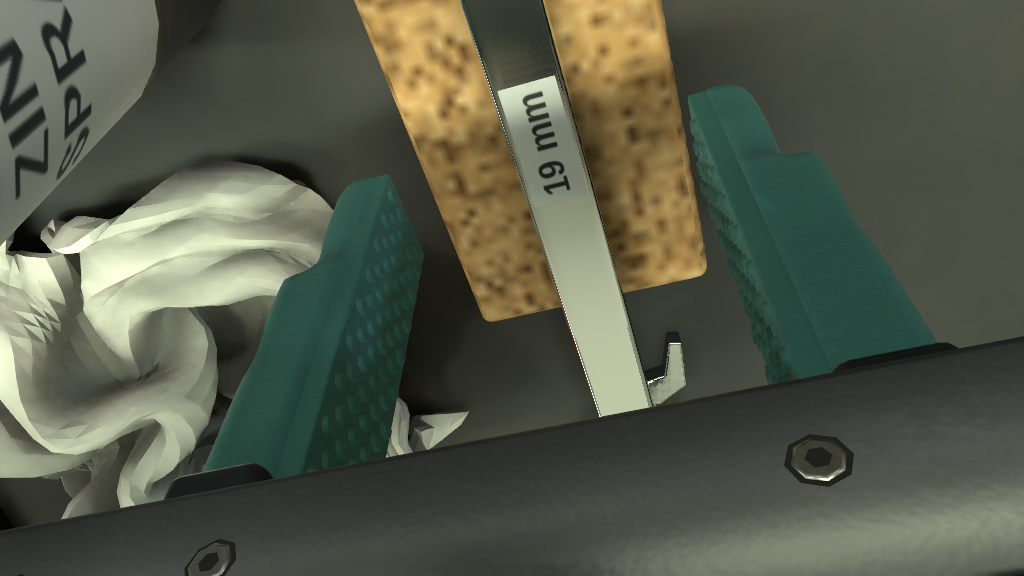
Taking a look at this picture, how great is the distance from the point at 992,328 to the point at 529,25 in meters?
0.19

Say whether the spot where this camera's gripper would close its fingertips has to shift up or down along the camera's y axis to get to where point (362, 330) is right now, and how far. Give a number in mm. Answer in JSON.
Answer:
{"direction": "down", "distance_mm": 27}

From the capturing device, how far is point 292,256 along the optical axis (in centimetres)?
21.9

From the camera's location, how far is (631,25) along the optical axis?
0.543 ft

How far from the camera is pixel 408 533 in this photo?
0.208 ft

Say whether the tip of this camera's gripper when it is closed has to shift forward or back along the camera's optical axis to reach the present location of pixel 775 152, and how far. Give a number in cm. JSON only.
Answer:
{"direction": "back", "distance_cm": 3.5}

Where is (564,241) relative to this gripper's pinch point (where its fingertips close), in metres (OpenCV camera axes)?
(0.006, 0.010, 0.040)

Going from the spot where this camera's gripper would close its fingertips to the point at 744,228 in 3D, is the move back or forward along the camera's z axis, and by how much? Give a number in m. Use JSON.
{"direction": "back", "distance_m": 0.047}

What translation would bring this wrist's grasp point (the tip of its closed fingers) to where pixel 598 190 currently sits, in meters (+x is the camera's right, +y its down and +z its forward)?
(0.014, -0.003, 0.038)

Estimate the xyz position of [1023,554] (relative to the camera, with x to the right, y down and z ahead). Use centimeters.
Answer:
(3.2, 1.6, 4.8)

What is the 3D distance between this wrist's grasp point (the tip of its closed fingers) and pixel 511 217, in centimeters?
4.4

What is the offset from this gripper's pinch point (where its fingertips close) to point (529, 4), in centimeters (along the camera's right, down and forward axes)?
(-0.3, -3.6, 0.6)

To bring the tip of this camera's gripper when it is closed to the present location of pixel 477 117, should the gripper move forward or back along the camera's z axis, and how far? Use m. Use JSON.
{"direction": "forward", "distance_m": 0.027}

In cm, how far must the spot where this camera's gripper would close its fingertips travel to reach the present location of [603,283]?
5.4

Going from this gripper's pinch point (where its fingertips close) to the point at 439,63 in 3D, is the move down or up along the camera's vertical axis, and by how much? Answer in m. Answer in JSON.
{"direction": "up", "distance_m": 0.028}

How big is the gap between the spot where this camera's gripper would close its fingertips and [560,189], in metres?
0.03

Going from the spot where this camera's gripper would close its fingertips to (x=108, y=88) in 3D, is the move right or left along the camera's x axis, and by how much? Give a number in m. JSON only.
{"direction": "left", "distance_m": 0.074}

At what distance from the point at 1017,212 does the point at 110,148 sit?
25.7cm

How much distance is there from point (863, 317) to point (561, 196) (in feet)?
0.35

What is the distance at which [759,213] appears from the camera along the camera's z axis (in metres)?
0.11
